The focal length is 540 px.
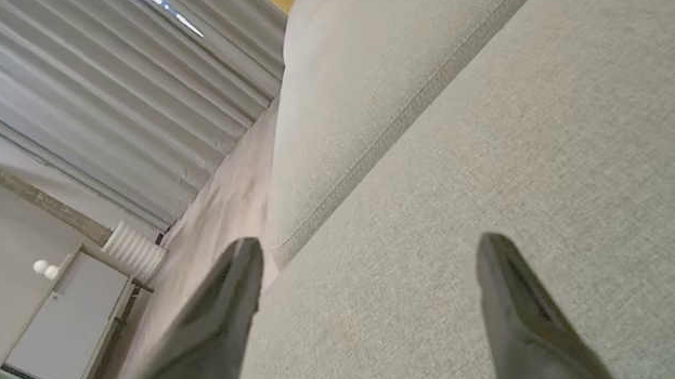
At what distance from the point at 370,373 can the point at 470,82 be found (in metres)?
0.232

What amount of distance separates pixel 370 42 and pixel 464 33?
20.4 centimetres

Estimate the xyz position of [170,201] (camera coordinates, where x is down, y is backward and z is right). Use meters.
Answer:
(0.097, -4.135, -1.271)

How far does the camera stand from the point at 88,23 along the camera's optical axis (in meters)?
3.603

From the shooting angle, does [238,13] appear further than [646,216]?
Yes

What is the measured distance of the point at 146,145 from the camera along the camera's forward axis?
12.977 feet

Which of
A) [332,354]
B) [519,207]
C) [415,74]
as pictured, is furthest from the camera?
[415,74]

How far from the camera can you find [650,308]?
0.171 meters

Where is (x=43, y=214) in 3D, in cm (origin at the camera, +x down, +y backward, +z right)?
(17.0, -358.0, -193.2)

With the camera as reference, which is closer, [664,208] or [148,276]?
[664,208]

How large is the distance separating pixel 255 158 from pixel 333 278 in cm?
273.4

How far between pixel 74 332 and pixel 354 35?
237.2cm

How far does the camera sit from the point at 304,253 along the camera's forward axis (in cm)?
46.5

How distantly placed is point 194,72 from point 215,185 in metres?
0.814

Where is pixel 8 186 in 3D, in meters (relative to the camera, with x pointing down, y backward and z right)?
(-0.015, -3.280, -1.982)

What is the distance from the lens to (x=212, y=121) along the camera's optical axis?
390.9 cm

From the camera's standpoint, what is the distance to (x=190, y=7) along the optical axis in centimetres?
359.2

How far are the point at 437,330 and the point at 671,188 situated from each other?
115 millimetres

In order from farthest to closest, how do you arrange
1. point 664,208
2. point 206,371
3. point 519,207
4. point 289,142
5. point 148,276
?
point 148,276 → point 289,142 → point 519,207 → point 664,208 → point 206,371

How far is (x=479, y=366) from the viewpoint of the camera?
21.3 cm

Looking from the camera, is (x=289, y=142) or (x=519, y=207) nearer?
(x=519, y=207)

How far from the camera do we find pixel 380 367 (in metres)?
0.261

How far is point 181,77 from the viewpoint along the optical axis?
3773 mm
